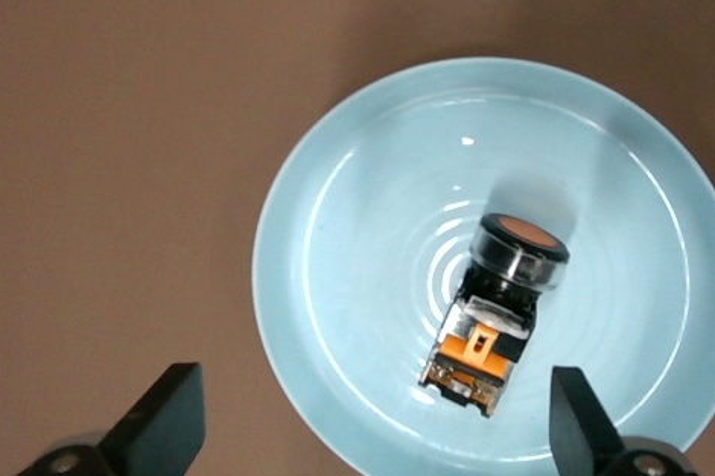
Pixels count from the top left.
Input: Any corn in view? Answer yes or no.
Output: No
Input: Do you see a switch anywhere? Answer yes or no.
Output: Yes
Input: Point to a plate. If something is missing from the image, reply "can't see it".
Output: x=323, y=260
